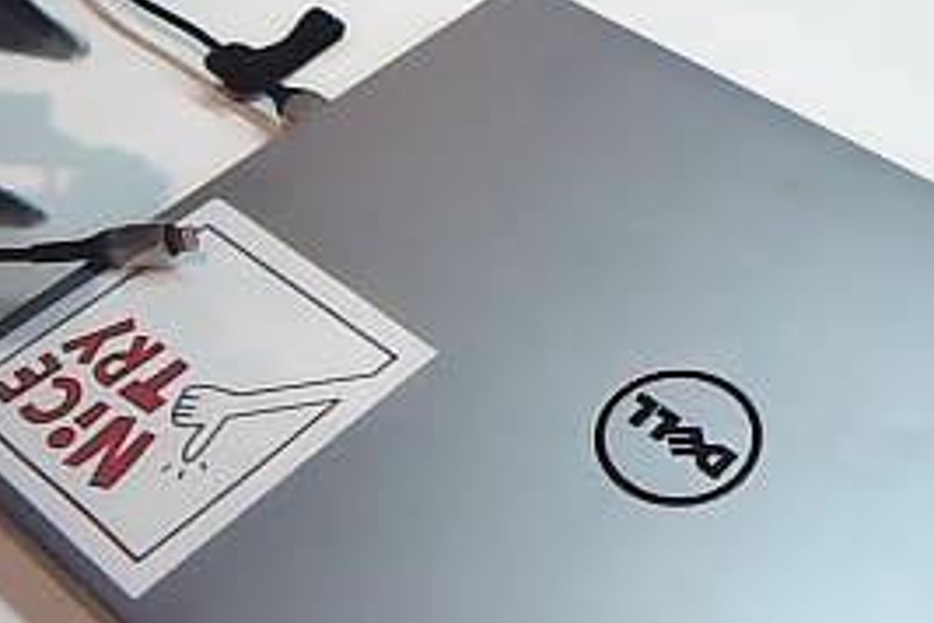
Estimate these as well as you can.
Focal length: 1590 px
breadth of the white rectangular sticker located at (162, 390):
0.091 meters
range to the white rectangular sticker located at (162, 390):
0.396 meters
